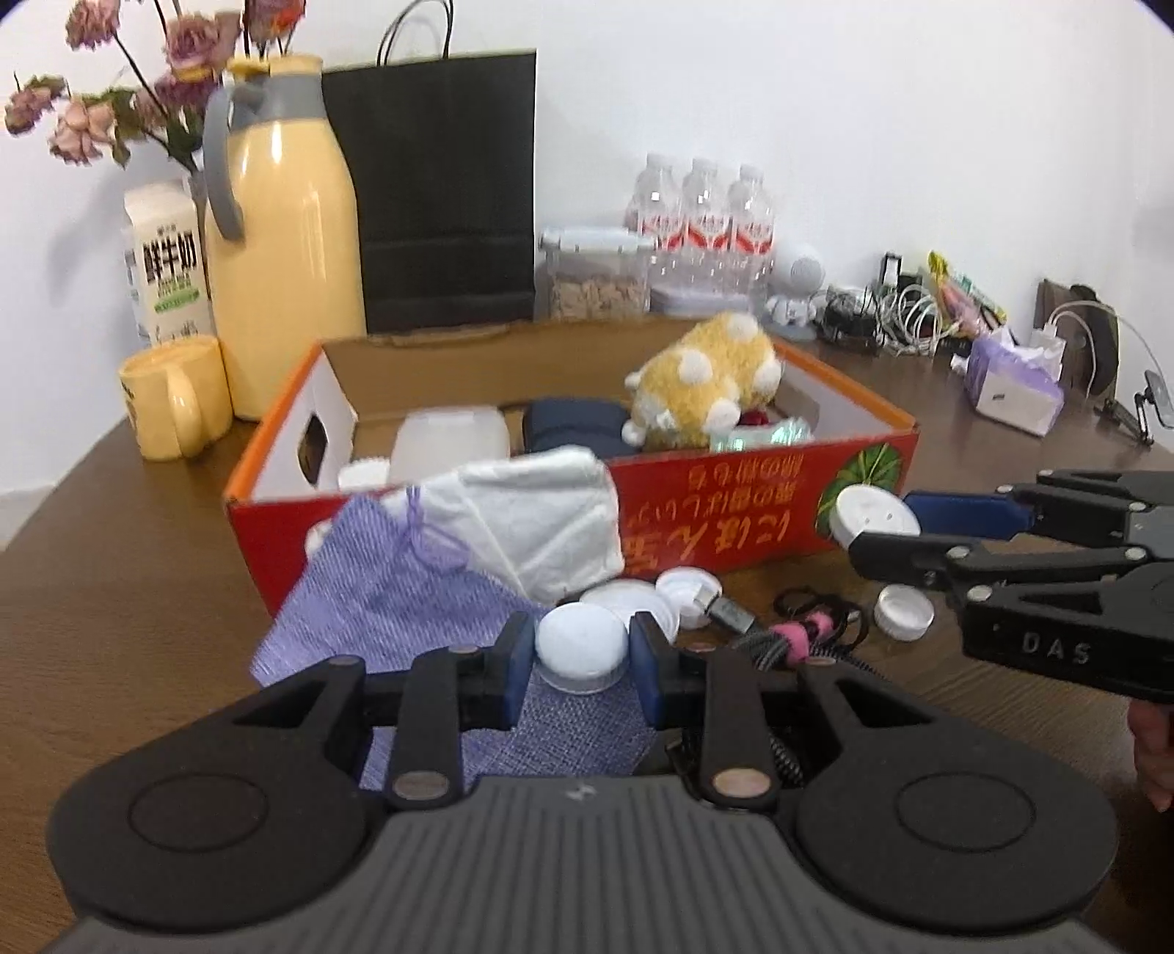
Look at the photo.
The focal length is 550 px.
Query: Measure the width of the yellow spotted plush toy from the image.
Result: The yellow spotted plush toy has a width of 5.7 cm.
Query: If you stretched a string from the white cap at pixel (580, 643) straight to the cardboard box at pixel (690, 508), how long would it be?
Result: The white cap at pixel (580, 643) and the cardboard box at pixel (690, 508) are 10.6 cm apart.
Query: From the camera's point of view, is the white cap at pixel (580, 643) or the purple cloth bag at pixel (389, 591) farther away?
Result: Of the purple cloth bag at pixel (389, 591) and the white cap at pixel (580, 643), the camera is farther from the purple cloth bag.
